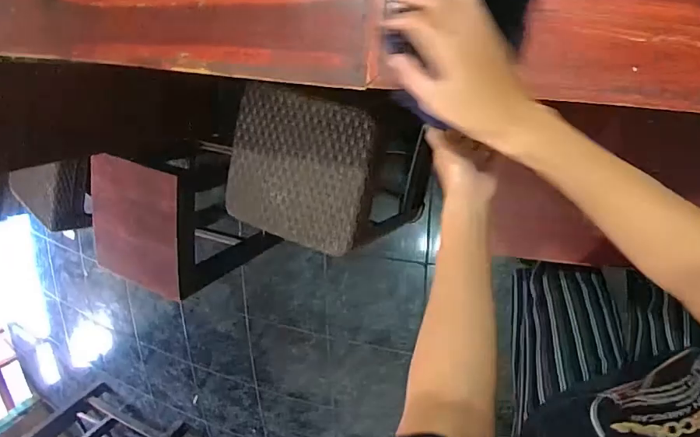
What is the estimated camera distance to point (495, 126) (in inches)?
14.11

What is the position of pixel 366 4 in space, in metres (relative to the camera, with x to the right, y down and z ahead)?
(0.009, -0.222, 0.470)

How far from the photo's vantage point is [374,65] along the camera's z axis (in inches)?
18.75

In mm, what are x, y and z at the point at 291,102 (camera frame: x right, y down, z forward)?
(-108, -198, 833)

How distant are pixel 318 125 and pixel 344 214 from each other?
0.529 ft

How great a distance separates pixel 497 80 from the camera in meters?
0.36

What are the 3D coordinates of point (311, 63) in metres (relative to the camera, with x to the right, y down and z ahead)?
(-0.046, -0.164, 0.503)

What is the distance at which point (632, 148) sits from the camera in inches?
26.80

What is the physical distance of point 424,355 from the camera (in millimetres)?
415

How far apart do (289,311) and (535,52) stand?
4.299 ft

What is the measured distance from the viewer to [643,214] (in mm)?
323

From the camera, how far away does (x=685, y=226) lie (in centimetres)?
29.9

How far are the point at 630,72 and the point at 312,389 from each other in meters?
1.52

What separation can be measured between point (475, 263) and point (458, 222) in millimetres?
44

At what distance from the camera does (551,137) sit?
34.9 centimetres

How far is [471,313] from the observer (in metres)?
0.43

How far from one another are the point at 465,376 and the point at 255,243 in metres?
0.90
